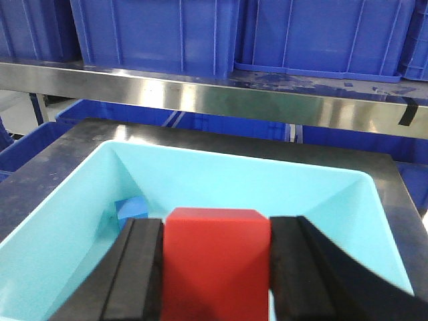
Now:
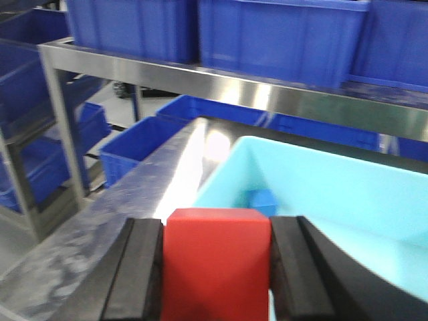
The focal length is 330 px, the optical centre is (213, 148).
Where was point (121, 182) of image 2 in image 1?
out of view
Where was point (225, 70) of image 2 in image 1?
[108, 66]
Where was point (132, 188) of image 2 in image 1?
out of view
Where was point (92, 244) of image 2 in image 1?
out of view
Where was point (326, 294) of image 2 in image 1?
on the gripper
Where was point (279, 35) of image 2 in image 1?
[158, 26]
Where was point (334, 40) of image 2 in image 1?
[213, 29]
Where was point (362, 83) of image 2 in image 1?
[250, 72]
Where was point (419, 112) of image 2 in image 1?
[299, 97]
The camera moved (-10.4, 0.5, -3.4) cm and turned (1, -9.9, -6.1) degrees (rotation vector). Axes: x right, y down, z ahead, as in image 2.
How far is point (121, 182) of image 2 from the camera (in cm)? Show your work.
In image 1: out of view, so can't triangulate
Depth ≈ 53.0 cm
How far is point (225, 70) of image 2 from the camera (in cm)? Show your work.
In image 1: (108, 66)
Lens distortion: small
Corrected for the turn = (108, 66) rotated by (-1, 9.9, 6.1) degrees = (177, 68)
Parallax in x = 177 - 225 = -48 px
Pixels from centre = 177 - 213 = -36 px
Depth = (focal length * move right - pixels from centre * move ahead) / parallax = (330 * (-10.4) - (-36) * (-3.4)) / (-48) = (-3432 - 122.4) / (-48) = -3554.4 / (-48) = 74.0 cm
